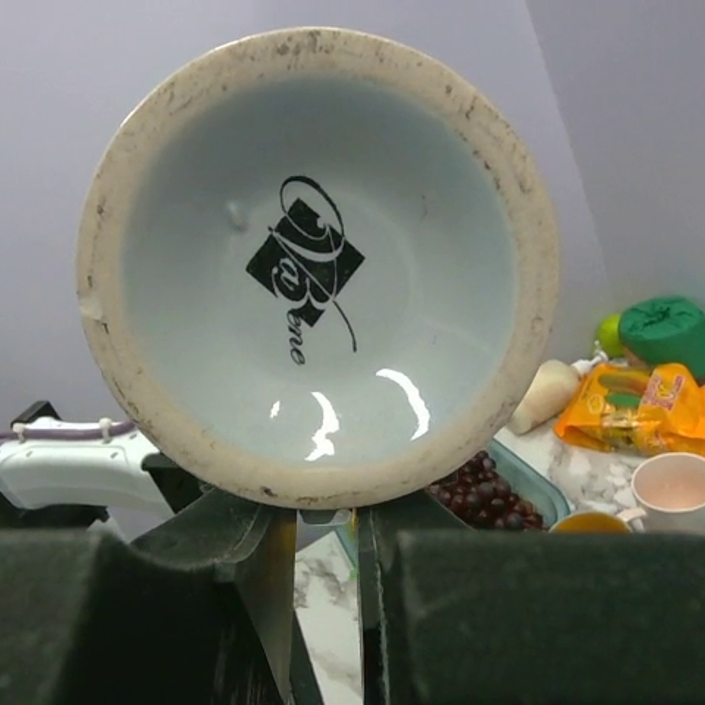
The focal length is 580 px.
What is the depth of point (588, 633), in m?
0.030
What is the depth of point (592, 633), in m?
0.030
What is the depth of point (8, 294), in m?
0.696
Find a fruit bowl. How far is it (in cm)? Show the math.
Location: (320, 253)
Edge pixels: (250, 499), (382, 38)
Apparent span = sqrt((382 - 250)^2 + (499 - 38)^2) = 480 px
Real span: about 6.4 cm
Depth = focal length * real span / apparent span = 580 * 6.4 / 480 = 7.7 cm
